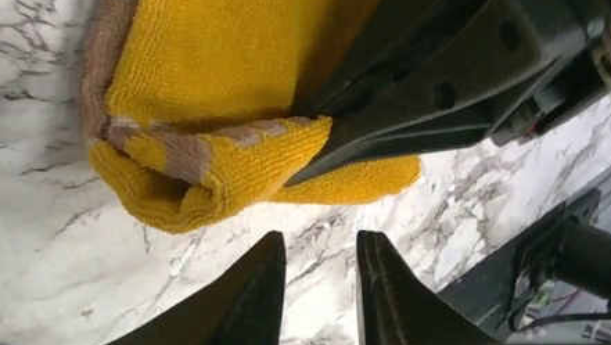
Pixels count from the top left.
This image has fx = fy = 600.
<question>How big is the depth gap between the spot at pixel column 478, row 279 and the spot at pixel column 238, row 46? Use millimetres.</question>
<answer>The additional distance from the camera to the spot at pixel column 478, row 279, beyond the spot at pixel column 238, row 46, is 275 millimeters.</answer>
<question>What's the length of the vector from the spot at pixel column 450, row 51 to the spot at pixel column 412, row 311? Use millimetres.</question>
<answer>The distance of the spot at pixel column 450, row 51 from the spot at pixel column 412, row 311 is about 94 millimeters.</answer>
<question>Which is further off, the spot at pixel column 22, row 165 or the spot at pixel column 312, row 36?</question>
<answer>Between the spot at pixel column 22, row 165 and the spot at pixel column 312, row 36, the one lying at greater depth is the spot at pixel column 312, row 36.</answer>
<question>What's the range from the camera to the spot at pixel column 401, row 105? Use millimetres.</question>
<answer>Relative to the camera, the spot at pixel column 401, row 105 sits at a depth of 184 millimeters.</answer>
